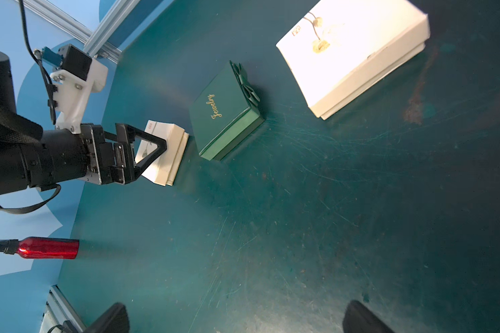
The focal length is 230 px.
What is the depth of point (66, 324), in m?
0.502
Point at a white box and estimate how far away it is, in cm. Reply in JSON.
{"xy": [357, 38], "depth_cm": 17.5}
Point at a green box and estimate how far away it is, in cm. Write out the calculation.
Position in the image: (224, 114)
Endpoints: (195, 137), (250, 87)
Size in the image = sqrt((250 - 195)^2 + (137 - 87)^2) = 74 px
Real size: about 8.7 cm
Depth = focal length * real size / size in the image = 230 * 8.7 / 74 = 27.0 cm
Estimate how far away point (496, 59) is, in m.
0.147
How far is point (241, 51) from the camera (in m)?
0.327
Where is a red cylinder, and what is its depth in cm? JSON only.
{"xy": [36, 247], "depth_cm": 52.6}
